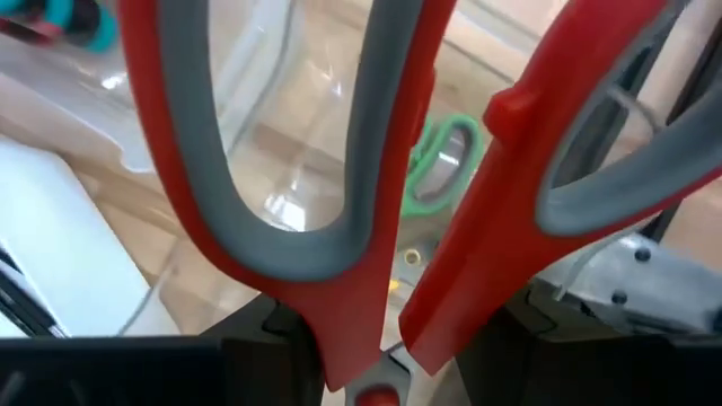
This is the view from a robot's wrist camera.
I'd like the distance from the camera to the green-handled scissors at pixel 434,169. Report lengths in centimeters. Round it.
Roughly 25 centimeters.
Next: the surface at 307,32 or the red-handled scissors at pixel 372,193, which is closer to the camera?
The red-handled scissors at pixel 372,193 is the nearer one.
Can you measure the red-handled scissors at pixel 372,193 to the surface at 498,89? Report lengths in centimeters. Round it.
Estimated: 23 centimeters.
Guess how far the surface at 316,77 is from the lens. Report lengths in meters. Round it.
Close to 0.26 meters.
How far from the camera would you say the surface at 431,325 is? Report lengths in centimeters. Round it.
8 centimeters or so.
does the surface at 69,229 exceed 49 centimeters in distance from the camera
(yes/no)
no
